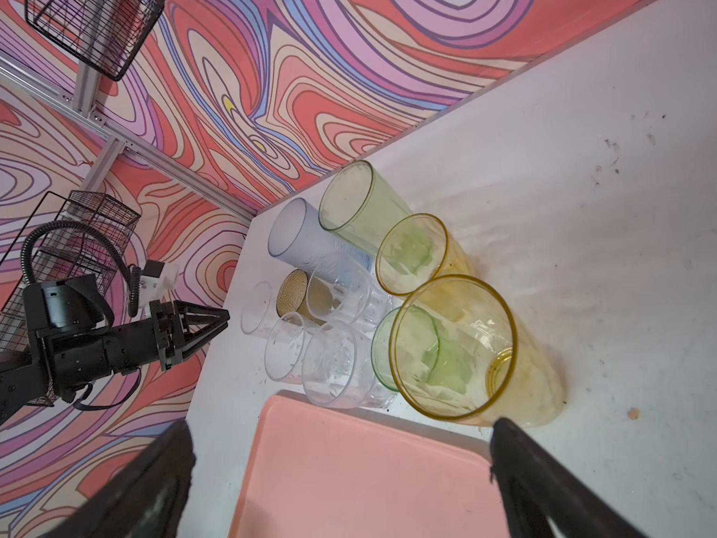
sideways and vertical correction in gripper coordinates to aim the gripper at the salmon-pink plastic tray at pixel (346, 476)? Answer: Go 15 mm right and 286 mm down.
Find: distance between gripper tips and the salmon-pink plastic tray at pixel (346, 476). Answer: The gap is 325 mm.
